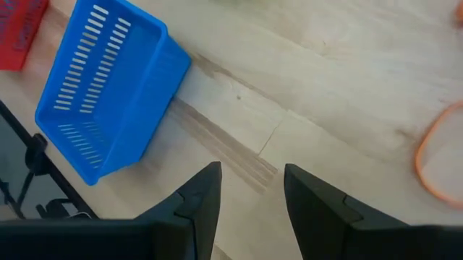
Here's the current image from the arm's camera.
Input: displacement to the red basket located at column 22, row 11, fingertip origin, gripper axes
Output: 289 millimetres to the left, 96 millimetres up, 247 millimetres forward
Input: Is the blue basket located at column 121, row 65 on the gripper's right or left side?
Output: left
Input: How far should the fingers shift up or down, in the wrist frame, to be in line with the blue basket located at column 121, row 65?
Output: 34 millimetres up
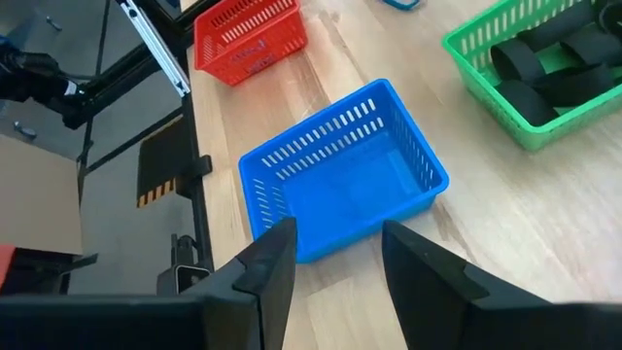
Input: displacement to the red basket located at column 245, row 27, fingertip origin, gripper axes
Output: 110 millimetres to the left, 100 millimetres up, 418 millimetres forward
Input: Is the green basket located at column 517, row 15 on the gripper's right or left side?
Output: right
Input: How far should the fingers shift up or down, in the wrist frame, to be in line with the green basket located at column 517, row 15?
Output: 90 millimetres up
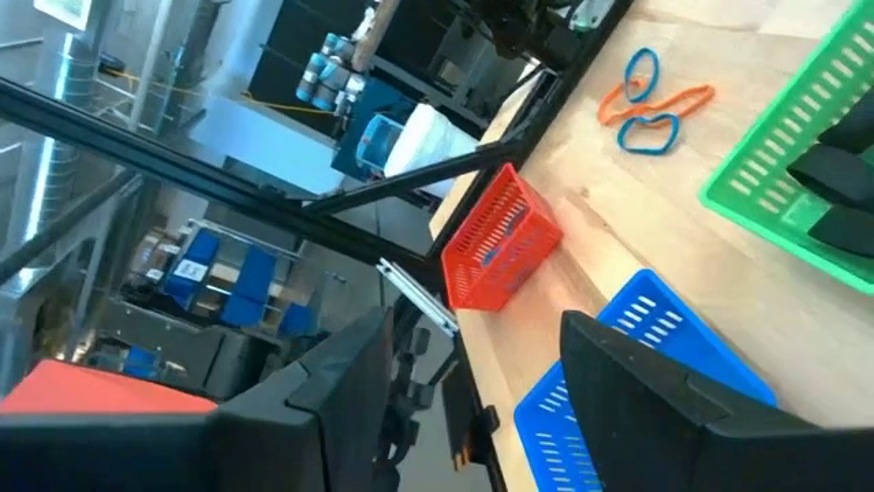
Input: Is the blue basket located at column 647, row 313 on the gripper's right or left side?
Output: right
